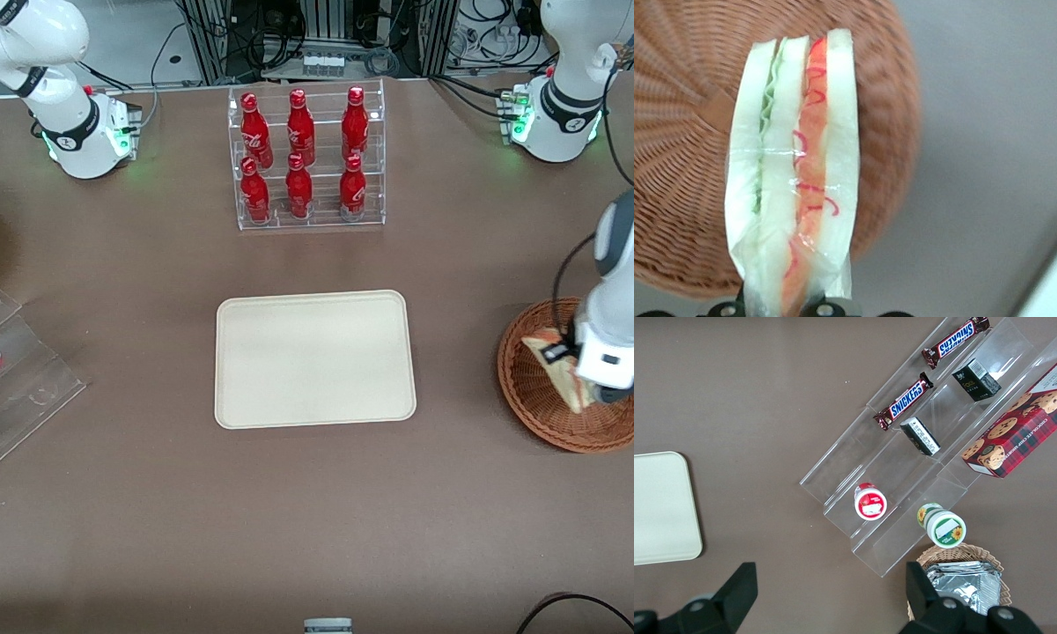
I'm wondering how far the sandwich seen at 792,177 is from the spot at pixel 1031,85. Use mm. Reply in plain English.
It comes to 242 mm.
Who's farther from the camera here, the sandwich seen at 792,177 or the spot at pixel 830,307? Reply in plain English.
The sandwich seen at 792,177 is the more distant one.
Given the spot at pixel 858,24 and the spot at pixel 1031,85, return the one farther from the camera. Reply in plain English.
My answer is the spot at pixel 1031,85.
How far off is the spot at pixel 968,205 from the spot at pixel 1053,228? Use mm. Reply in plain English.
About 72 mm apart.
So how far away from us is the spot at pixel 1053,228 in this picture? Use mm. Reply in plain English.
Roughly 342 mm.
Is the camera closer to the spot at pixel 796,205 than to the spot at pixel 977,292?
Yes.
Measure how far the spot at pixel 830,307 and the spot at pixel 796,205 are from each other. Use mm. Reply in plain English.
About 36 mm, straight-line.
